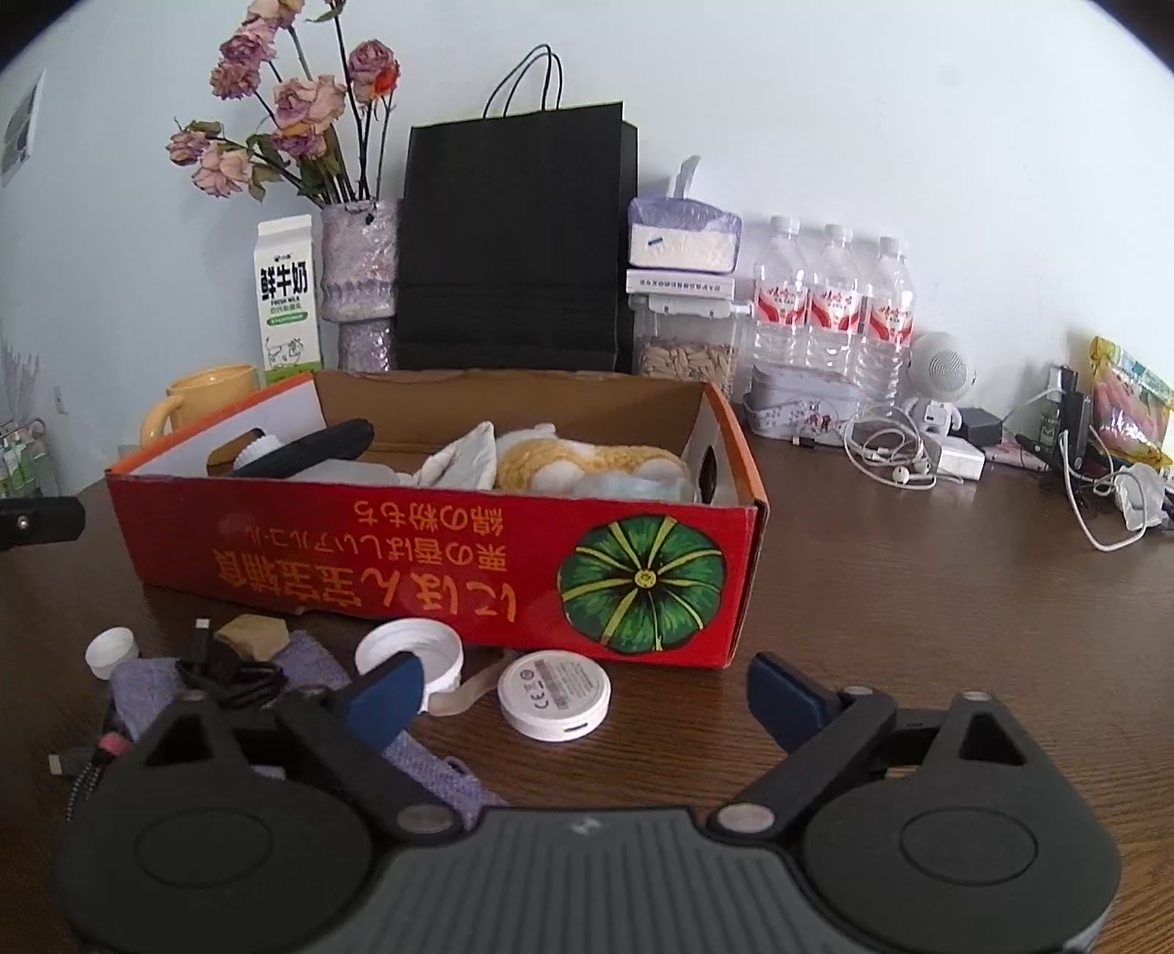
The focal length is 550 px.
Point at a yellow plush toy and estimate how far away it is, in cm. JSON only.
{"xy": [536, 461], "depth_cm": 25.1}
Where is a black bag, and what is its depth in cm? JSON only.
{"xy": [515, 207], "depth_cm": 49.1}
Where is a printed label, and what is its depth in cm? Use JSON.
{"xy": [833, 310], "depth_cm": 51.2}
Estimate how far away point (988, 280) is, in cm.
47.9
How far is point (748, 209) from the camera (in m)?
0.526
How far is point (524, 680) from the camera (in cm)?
19.4
